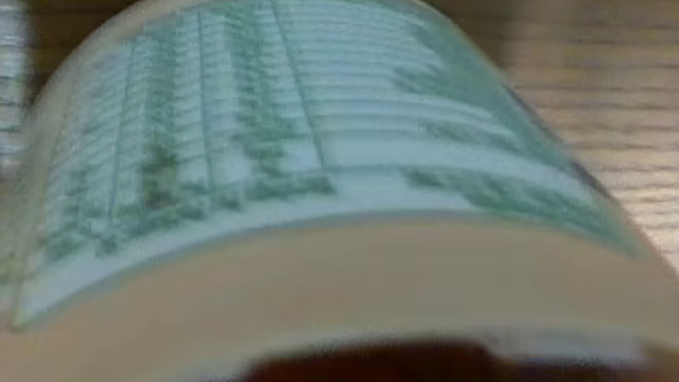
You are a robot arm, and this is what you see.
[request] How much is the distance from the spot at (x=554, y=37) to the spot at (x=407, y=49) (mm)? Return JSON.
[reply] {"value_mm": 36}
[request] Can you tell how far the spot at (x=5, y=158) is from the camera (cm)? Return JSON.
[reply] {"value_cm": 8.5}
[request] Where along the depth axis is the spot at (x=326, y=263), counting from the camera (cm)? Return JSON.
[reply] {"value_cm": 4.6}
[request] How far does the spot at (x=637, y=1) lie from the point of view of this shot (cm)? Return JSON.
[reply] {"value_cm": 9.7}
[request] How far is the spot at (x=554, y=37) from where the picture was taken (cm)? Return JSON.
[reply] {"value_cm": 9.7}
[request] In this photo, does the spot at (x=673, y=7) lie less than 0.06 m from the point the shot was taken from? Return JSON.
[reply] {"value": false}
